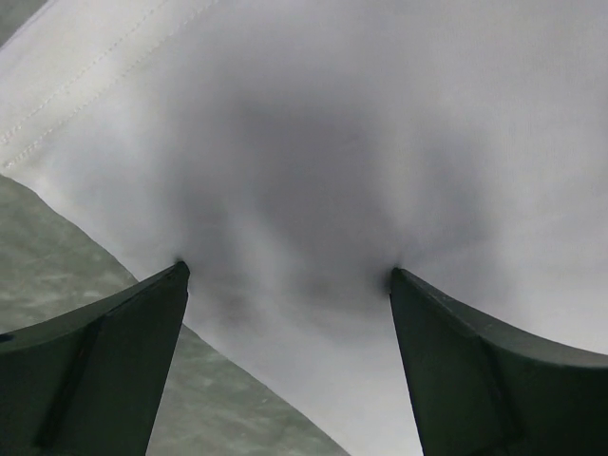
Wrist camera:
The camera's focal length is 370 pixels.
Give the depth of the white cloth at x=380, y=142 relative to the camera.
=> Approximately 0.119 meters.
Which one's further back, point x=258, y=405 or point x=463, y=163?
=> Point x=258, y=405, it's more distant.
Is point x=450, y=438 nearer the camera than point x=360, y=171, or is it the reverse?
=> Going with point x=450, y=438.
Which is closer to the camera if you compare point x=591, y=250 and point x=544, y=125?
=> The nearer one is point x=544, y=125.
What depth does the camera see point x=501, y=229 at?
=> Roughly 0.138 meters from the viewpoint.
